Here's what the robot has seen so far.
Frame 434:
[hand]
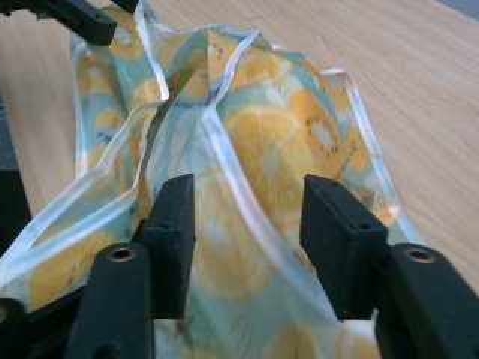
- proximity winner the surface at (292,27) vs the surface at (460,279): the surface at (460,279)
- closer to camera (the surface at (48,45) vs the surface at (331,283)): the surface at (331,283)
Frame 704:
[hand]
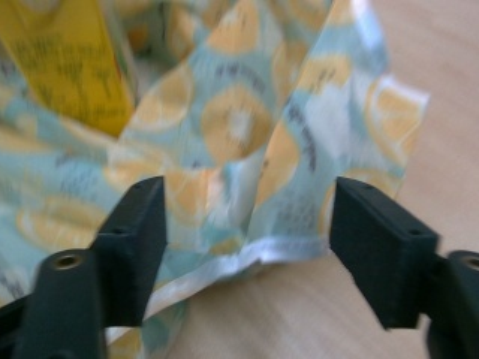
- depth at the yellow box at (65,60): 148 millimetres
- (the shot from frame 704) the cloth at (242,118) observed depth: 187 millimetres
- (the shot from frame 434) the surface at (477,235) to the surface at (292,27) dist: 314 millimetres
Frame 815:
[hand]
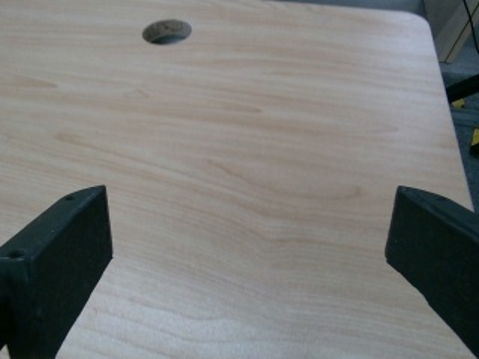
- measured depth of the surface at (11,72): 281 millimetres
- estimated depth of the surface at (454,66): 1261 millimetres
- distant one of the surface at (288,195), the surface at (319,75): the surface at (319,75)
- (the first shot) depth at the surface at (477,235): 248 millimetres
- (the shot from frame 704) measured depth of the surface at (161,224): 93 millimetres
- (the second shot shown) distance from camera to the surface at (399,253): 71 millimetres
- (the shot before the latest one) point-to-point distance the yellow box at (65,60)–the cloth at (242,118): 95 millimetres
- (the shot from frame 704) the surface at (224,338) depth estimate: 147 millimetres
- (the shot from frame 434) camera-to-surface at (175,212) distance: 79 millimetres
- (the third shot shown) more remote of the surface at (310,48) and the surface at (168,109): the surface at (310,48)
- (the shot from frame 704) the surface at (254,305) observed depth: 156 millimetres
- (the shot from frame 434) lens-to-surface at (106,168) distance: 206 millimetres
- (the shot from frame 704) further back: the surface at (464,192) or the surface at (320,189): the surface at (464,192)
